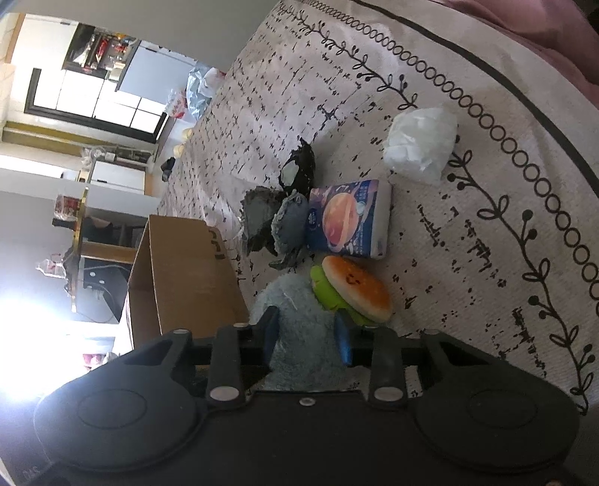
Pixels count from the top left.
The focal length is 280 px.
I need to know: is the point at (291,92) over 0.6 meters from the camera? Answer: no
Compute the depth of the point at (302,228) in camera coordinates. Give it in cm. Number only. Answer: 22.3
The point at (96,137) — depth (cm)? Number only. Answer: 246.3
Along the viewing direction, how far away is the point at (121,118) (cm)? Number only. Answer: 250.7
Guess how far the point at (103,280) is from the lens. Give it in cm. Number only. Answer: 133.5
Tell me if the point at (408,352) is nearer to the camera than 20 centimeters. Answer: yes
